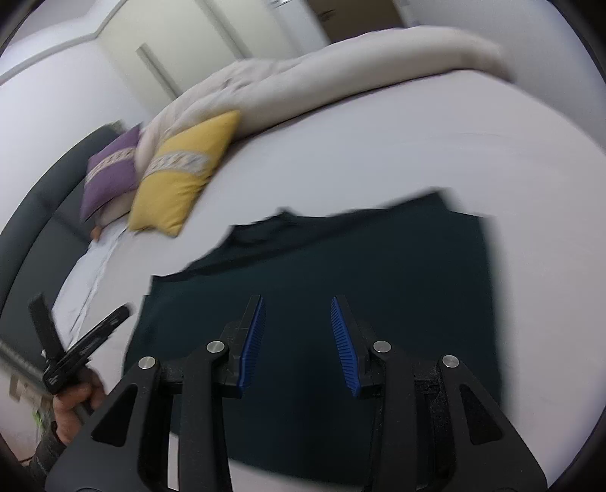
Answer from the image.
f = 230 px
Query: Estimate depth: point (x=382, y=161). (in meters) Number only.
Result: 0.304
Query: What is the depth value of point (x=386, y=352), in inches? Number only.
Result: 2.9
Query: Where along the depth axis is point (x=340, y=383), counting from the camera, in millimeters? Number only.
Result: 157
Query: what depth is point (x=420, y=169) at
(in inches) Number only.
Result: 10.1
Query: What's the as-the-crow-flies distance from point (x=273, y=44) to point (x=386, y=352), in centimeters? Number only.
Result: 221.0
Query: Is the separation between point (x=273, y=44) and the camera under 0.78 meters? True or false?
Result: false
